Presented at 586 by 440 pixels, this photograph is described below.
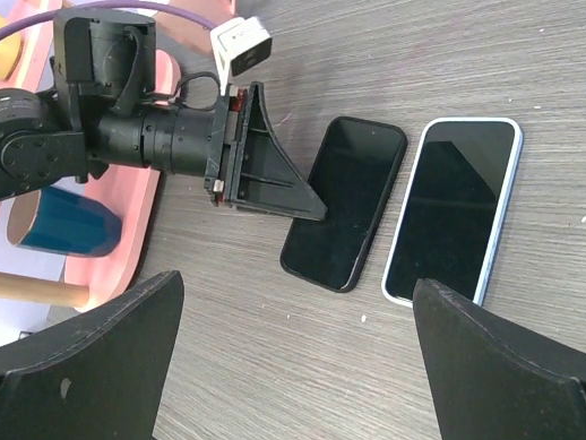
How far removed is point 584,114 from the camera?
29.5 cm

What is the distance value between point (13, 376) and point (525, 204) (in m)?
0.314

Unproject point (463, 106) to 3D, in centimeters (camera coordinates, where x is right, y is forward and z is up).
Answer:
(13.7, 35.5, 9.1)

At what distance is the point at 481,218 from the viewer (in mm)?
309

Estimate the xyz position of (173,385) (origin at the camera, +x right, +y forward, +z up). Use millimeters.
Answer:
(-132, 484, -182)

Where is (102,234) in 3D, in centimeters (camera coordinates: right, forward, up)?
(-24.0, 56.3, -1.9)

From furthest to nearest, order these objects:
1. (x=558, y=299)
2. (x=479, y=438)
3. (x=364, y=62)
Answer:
1. (x=364, y=62)
2. (x=558, y=299)
3. (x=479, y=438)

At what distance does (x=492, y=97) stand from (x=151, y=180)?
0.424 m

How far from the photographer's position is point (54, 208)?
1.681 ft

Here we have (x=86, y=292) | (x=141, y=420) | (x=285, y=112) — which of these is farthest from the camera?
(x=86, y=292)

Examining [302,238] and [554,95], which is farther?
[302,238]

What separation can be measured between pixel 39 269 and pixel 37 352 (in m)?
0.812

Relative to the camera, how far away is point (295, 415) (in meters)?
0.374

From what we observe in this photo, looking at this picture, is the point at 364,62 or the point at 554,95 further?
the point at 364,62

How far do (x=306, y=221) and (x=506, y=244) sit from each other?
6.94 inches

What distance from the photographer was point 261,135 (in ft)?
1.193

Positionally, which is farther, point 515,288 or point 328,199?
point 328,199

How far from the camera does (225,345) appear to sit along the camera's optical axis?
0.450 m

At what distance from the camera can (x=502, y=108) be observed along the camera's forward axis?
0.334 m

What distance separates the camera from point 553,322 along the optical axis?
10.70 inches

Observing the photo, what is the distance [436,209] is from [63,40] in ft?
0.957

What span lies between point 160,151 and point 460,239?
0.793ft

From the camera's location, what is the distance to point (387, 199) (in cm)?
37.2
